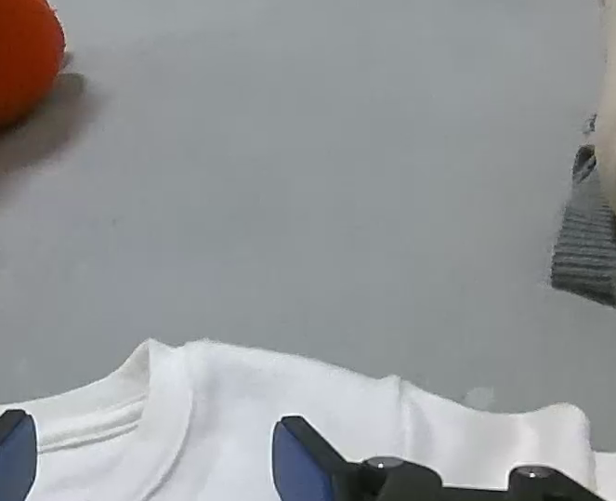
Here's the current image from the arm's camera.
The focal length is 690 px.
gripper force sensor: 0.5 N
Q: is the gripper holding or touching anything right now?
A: it doesn't seem to be gripping anything, though its fingers are right over the white fabric.
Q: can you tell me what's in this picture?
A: a white garment lies on a plain grey surface beneath the gripper's fingers, with part of a rounded orange object at the top left and something with a grey ribbed part at the right edge.
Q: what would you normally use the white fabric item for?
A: wearing as clothing
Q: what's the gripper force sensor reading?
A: 0.5 N
Q: If you measured straight from the spot at (531, 304) to the white t-shirt at pixel (221, 481) with a ruler, what would you get, in m? Roughly is fine. Answer in JSON.
A: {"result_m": 0.11}
